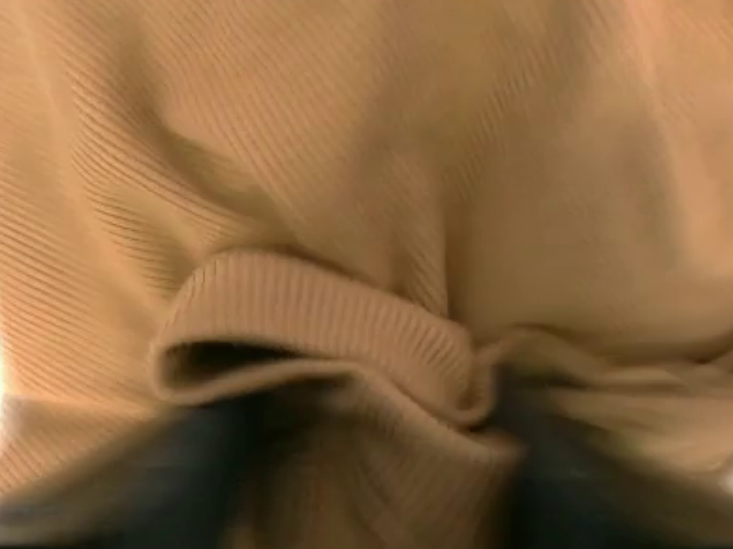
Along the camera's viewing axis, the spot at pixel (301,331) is 11.3 centimetres out.
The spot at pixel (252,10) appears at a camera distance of 11.2 centimetres.
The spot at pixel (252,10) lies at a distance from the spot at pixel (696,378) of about 9.9 centimetres.
